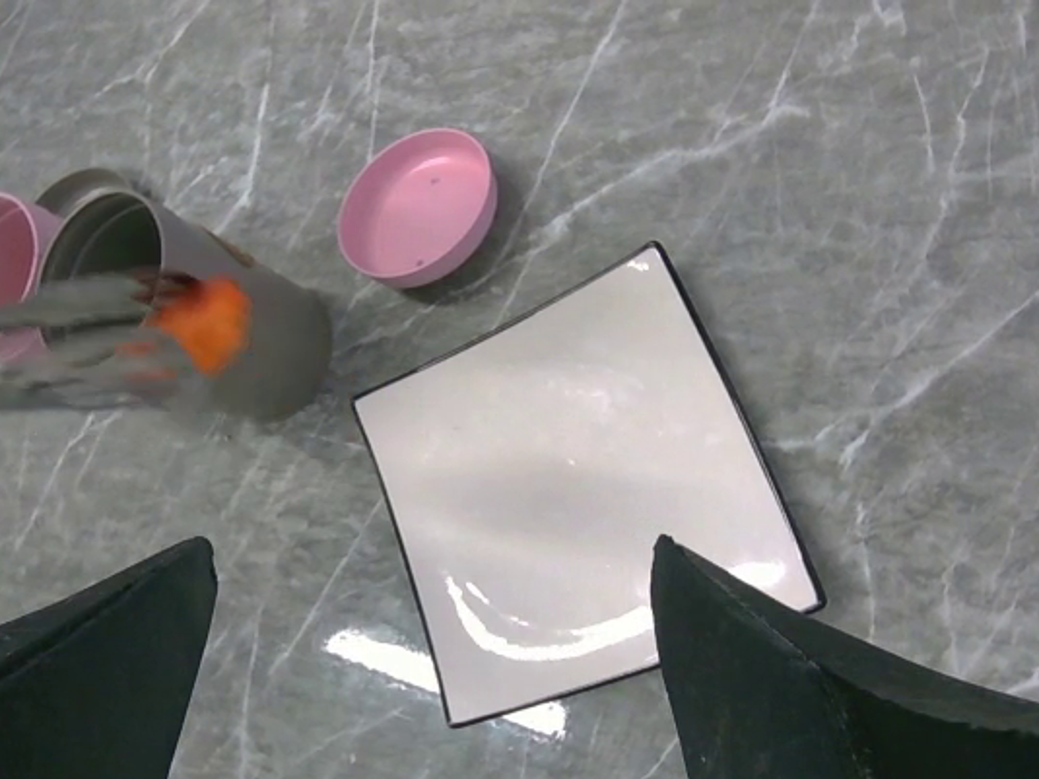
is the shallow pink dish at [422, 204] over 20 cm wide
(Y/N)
N
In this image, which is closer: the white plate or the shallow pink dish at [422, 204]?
The white plate
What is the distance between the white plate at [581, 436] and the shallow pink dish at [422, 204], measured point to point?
Approximately 20.1 cm
